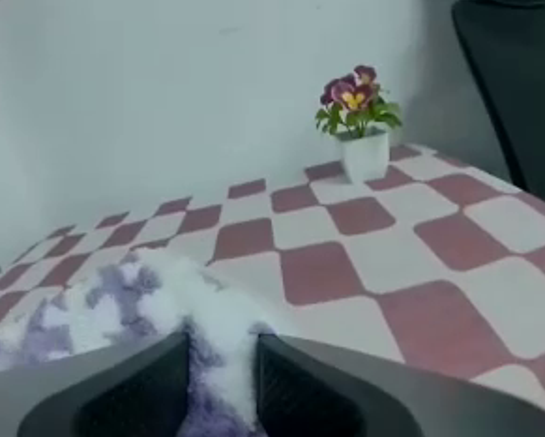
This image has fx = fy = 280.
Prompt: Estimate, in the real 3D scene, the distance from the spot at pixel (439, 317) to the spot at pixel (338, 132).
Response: about 0.288 metres

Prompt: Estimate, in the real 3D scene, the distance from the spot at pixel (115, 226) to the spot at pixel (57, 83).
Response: about 0.341 metres

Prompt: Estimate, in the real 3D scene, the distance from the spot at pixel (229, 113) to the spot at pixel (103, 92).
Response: about 0.264 metres

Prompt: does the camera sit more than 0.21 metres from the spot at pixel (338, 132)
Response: yes

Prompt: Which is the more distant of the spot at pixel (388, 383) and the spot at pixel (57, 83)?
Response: the spot at pixel (57, 83)

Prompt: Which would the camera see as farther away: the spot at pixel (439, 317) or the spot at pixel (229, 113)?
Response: the spot at pixel (229, 113)

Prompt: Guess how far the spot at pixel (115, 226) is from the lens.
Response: about 0.466 metres

